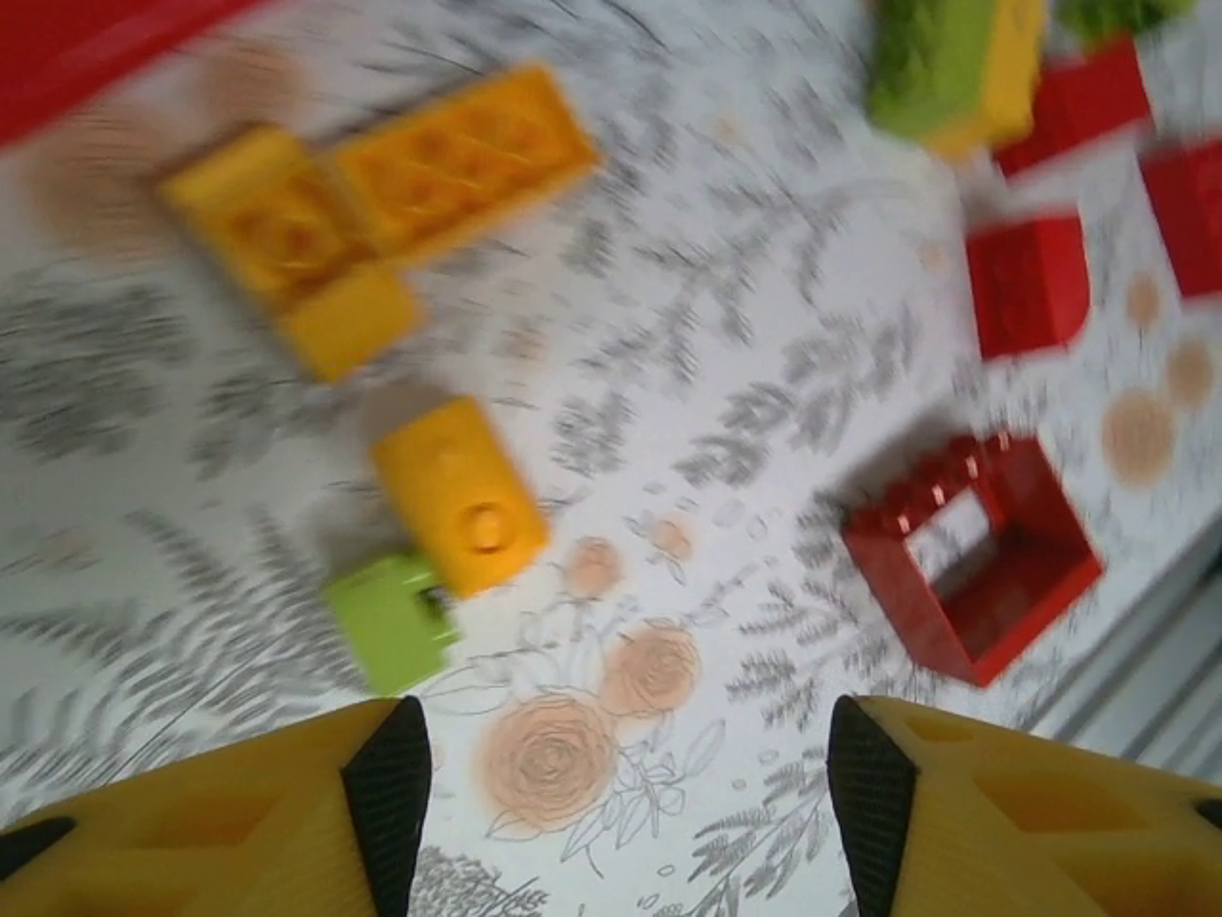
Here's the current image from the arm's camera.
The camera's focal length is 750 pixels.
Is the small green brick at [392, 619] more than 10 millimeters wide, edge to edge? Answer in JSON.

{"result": true}

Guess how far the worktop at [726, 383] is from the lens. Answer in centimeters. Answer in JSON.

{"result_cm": 24.0}

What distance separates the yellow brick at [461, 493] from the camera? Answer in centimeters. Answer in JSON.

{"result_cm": 18.5}

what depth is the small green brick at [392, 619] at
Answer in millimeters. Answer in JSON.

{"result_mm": 177}

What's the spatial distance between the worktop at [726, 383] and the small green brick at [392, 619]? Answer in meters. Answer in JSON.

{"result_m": 0.126}

